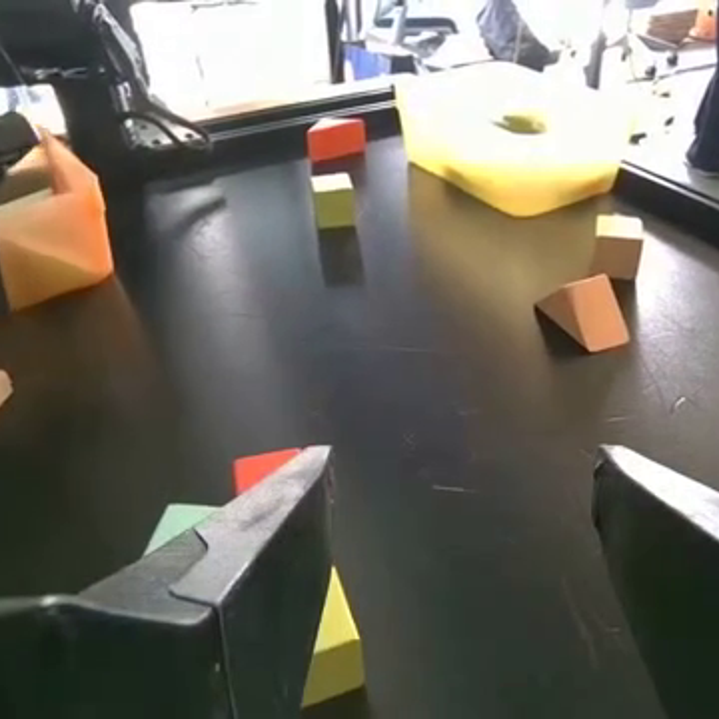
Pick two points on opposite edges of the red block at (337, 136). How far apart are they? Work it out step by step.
True size ≈ 5.6 cm
Edges: (308, 143), (364, 131)
Apparent size = sqrt((364 - 308)^2 + (143 - 131)^2) = 57 px
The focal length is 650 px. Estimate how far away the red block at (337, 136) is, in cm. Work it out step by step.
Distance = focal length * true size / apparent size = 650 * 5.6 / 57 = 63.9 cm
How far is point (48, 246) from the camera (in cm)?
41.4
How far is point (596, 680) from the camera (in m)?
0.223
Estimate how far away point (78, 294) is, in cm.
43.2
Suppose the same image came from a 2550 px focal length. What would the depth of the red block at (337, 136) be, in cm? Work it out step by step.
Distance = focal length * true size / apparent size = 2550 * 5.6 / 57 = 250.5 cm
